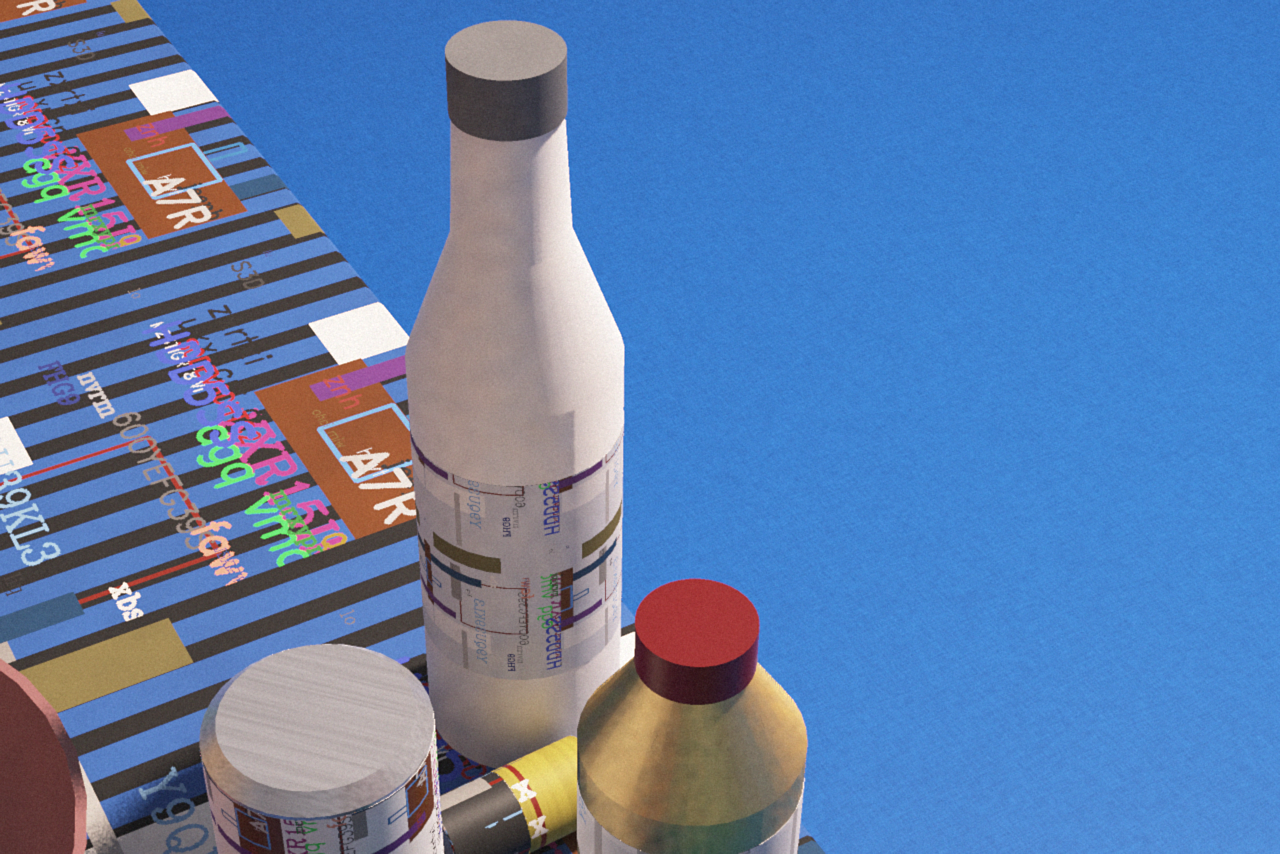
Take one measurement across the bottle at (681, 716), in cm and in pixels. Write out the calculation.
Real size ≈ 5.5 cm
Edges: (580, 716), (801, 716)
Apparent size = 801 - 580 = 221 px
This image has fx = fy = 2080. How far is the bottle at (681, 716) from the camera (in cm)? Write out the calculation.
Depth = focal length · real size / apparent size = 2080 · 5.5 / 221 = 51.8 cm
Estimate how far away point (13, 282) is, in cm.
82.8
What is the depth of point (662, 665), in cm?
49.1
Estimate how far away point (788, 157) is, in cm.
231.0
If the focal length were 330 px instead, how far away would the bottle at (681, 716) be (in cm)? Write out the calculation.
Depth = focal length · real size / apparent size = 330 · 5.5 / 221 = 8.2 cm
